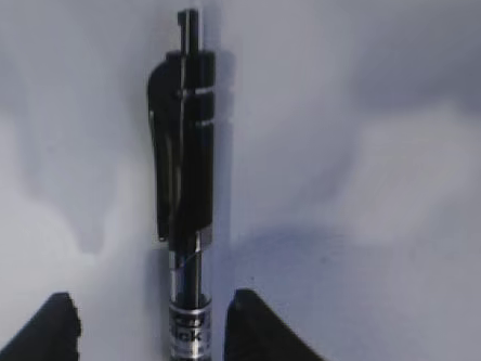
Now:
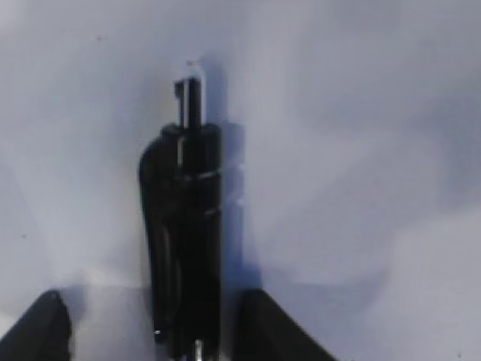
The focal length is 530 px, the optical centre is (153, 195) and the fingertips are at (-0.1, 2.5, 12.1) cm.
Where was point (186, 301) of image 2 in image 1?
[185, 201]
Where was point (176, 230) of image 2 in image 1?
[176, 138]
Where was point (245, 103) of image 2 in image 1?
[235, 33]
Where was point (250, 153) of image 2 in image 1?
[239, 78]
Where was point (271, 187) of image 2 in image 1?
[256, 107]
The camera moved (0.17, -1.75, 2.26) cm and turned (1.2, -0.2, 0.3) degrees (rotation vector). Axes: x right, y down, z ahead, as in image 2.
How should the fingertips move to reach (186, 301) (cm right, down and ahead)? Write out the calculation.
Match in image 1: (185, 201)
Lens distortion: small
Without the rotation = (185, 201) rotated by (-1.2, 0.2, -0.3) degrees = (187, 212)
Disparity in y = 212 - 301 = -89 px
Pixels from centre = 212 - 195 = 17 px
Depth = (focal length · move down - pixels from centre · move ahead) / disparity = (530 · (-1.75) - 17 · 2.26) / (-89) = (-927.5 - 38.42) / (-89) = -965.92 / (-89) = 10.9 cm
Right of the camera = (x - centre x) · depth / focal length = (186 - 153) · 10.9 / 530 = 0.7 cm
Down from the camera = (y - centre y) · depth / focal length = (301 - 195) · 10.9 / 530 = 2.2 cm
From the fingertips = (right, down, depth) - fingertips = (0.7, 2.2, 10.9) - (-0.1, 2.5, 12.1) = (0.8, -0.3, -1.2) cm
Is that point where the fingertips would close? yes
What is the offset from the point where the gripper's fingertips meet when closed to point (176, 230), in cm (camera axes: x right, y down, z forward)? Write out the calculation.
Match in image 1: (176, 138)
Lens distortion: small
Without the rotation = (176, 138) rotated by (-1.2, 0.2, -0.3) degrees = (178, 149)
Disparity in y = 149 - 230 = -81 px
Pixels from centre = 149 - 195 = -46 px
Depth = (focal length · move down - pixels from centre · move ahead) / disparity = (530 · (-1.75) - (-46) · 2.26) / (-81) = (-927.5 - (-103.96)) / (-81) = -823.54 / (-81) = 10.2 cm
Right of the camera = (x - centre x) · depth / focal length = (176 - 153) · 10.2 / 530 = 0.4 cm
Down from the camera = (y - centre y) · depth / focal length = (230 - 195) · 10.2 / 530 = 0.7 cm
From the fingertips = (right, down, depth) - fingertips = (0.4, 0.7, 10.2) - (-0.1, 2.5, 12.1) = (0.5, -1.8, -1.9) cm
Is that point where the fingertips would close? no
